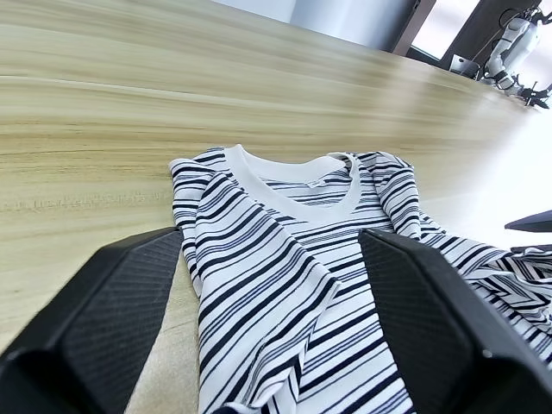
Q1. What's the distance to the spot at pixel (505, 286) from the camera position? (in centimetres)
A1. About 21.7 centimetres.

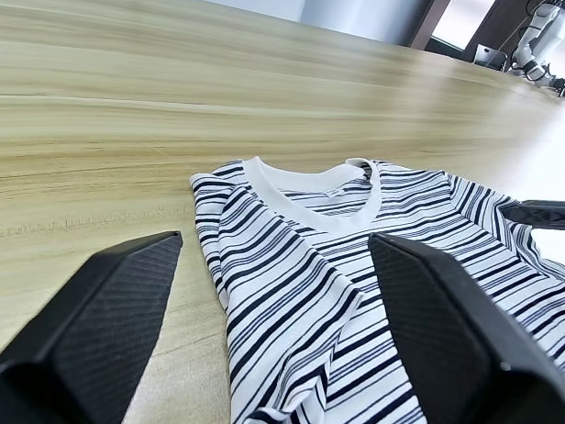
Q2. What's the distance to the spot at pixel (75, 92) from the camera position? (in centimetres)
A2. About 28.8 centimetres.

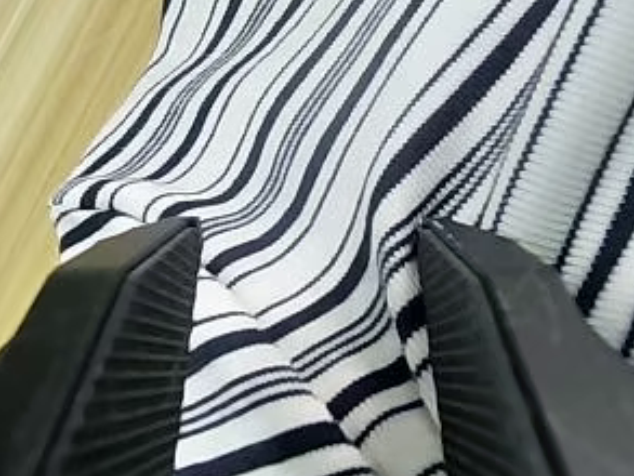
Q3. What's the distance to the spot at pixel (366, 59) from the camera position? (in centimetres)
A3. About 13.1 centimetres.

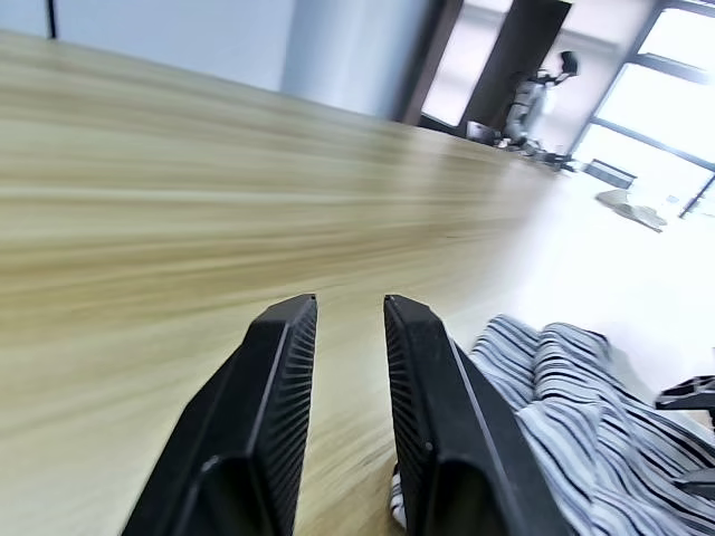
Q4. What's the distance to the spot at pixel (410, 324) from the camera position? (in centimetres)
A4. About 7.3 centimetres.

